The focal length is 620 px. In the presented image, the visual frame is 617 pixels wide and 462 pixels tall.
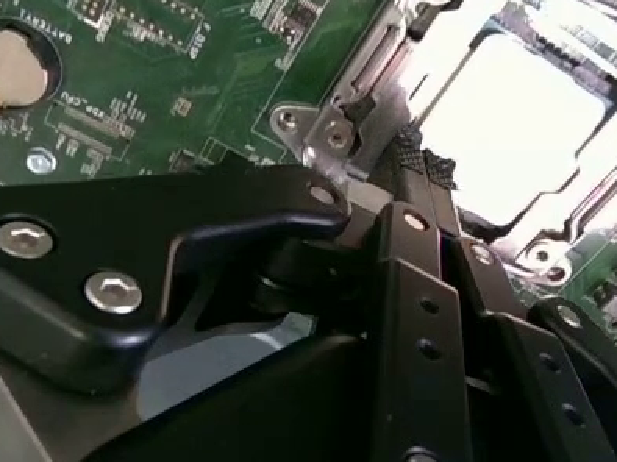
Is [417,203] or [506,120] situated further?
[506,120]

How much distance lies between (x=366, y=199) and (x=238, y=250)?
0.131 feet

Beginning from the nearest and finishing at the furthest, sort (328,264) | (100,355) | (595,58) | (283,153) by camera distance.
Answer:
(100,355) → (328,264) → (595,58) → (283,153)

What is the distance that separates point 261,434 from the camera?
6.9 centimetres

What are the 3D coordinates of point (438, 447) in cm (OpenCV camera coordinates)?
(1.4, 2.3, 6.7)

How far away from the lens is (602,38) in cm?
14.5

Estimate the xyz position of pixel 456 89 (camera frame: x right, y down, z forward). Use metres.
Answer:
(0.036, -0.035, 0.149)

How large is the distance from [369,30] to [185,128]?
0.06 meters

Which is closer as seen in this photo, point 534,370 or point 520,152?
point 534,370

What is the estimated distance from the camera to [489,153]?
0.516ft

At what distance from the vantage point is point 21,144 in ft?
0.57

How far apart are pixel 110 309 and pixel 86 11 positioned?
0.11 m

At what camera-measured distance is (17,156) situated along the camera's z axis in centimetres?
17.7

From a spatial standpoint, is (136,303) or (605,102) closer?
(136,303)

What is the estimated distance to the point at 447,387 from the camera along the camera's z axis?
76 mm

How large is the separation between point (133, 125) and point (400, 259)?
0.323ft

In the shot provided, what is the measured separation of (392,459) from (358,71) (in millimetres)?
109

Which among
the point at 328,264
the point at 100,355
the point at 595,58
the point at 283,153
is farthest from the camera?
the point at 283,153

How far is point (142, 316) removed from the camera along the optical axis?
0.07m

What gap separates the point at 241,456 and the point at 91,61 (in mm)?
125

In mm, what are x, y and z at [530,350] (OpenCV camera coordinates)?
(33, 18, 90)

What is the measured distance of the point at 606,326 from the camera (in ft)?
0.64

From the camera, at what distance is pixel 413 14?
5.67 inches
